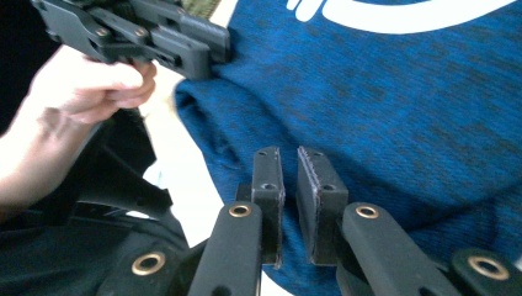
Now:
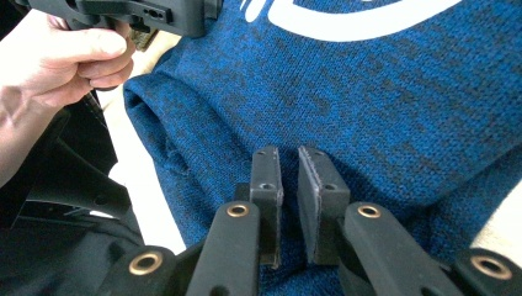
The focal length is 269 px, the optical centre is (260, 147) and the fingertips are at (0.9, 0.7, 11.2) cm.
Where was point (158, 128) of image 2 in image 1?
[208, 127]
